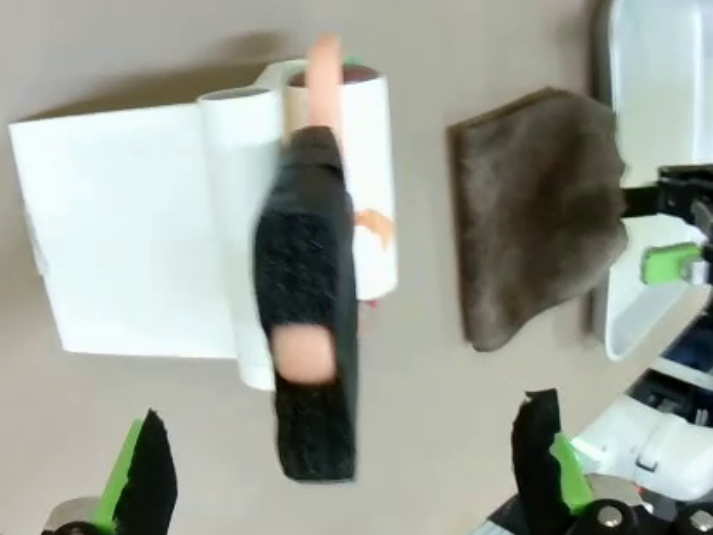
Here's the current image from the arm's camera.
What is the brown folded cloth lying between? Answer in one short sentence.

The brown cloth is lying between the white rolls and the white tray.

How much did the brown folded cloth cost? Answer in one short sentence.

I can't tell from the photo what the brown cloth cost.

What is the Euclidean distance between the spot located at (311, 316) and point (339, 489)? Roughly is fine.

30 cm.

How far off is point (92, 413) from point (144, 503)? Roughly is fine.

19 cm.

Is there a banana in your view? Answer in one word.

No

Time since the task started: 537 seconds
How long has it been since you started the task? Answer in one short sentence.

It has been 537 seconds since the task started.

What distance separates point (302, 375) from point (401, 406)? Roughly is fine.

28 cm.

